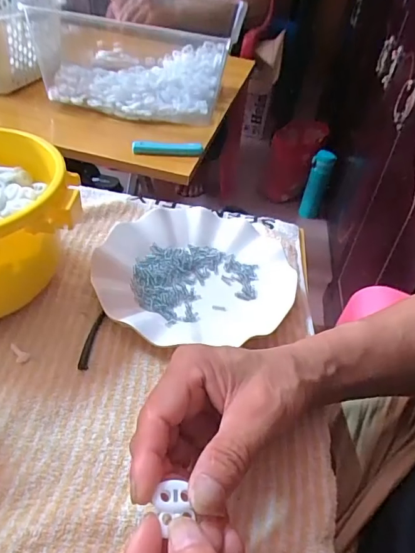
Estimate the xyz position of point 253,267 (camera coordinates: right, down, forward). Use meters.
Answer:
(0.046, -0.009, 0.431)

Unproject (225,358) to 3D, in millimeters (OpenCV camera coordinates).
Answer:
(11, 48, 256)

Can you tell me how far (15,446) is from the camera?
285 mm

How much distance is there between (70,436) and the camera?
0.965 feet

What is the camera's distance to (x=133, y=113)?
669mm

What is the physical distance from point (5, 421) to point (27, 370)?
0.139 ft

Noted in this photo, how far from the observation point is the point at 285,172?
62.88 inches

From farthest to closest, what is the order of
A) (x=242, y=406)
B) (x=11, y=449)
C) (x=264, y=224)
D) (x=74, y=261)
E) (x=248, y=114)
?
(x=248, y=114) → (x=264, y=224) → (x=74, y=261) → (x=11, y=449) → (x=242, y=406)

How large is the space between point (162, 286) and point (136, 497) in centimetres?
21.2

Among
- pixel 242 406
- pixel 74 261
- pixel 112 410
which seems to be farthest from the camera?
pixel 74 261

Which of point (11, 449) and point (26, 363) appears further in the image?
point (26, 363)

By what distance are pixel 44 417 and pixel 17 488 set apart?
4.8cm

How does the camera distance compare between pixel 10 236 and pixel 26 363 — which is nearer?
pixel 10 236

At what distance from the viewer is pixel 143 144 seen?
60.3 centimetres

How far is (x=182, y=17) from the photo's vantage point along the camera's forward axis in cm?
111.1

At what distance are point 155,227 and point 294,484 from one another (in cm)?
26.9

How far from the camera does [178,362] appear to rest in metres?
0.250

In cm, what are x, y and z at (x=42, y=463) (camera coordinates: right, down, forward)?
(-10.5, 11.9, 27.8)

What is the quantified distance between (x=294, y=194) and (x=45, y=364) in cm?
132.4

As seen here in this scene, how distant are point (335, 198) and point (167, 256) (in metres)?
1.192

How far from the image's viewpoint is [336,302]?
103.1cm

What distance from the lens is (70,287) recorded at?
0.395m

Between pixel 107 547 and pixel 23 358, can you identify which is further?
pixel 23 358
